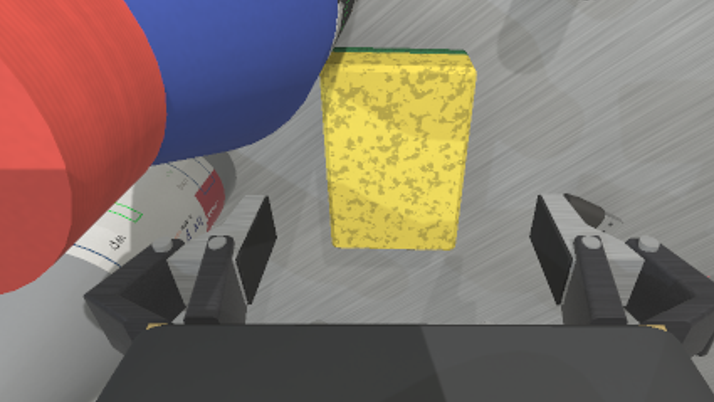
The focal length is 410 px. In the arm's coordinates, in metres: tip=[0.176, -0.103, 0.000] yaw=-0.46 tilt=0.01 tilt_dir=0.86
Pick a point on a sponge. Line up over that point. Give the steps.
Sponge: pixel (395, 145)
Where the gripper would land: (401, 170)
Gap right in the picture: about -0.002 m
Gap up in the picture: about 0.011 m
Picture right, in the arm's axes = (cos(yaw), sin(yaw)) = (cos(-0.46), sin(-0.46)) = (0.896, -0.444)
Picture up, in the arm's axes = (-sin(yaw), cos(yaw)) = (0.444, 0.896)
Move = gap right * picture right + gap up * picture up = -0.002 * (0.896, -0.444) + 0.011 * (0.444, 0.896) = (0.003, 0.011) m
Goal = tip + move = (0.176, -0.103) + (0.003, 0.011) = (0.179, -0.092) m
Length of the move = sqrt(0.003^2 + 0.011^2) = 0.011 m
Lined up before moving (within 0.02 m)? 0.011 < 0.02, so yes
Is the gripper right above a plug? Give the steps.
Plug: pixel (595, 214)
Where the gripper would land: (401, 170)
Gap right in the picture: about 0.091 m
Gap up in the picture: about -0.035 m
Picture right, in the arm's axes = (cos(yaw), sin(yaw)) = (cos(-0.46), sin(-0.46)) = (0.896, -0.444)
Picture up, in the arm's axes = (-sin(yaw), cos(yaw)) = (0.444, 0.896)
Move = gap right * picture right + gap up * picture up = 0.091 * (0.896, -0.444) + (-0.035) * (0.444, 0.896) = (0.066, -0.072) m
Goal = tip + move = (0.176, -0.103) + (0.066, -0.072) = (0.242, -0.175) m
Length of the move = sqrt(0.066^2 + (-0.072)^2) = 0.098 m
Lined up (within 0.02 m)? 0.098 >= 0.02, so no
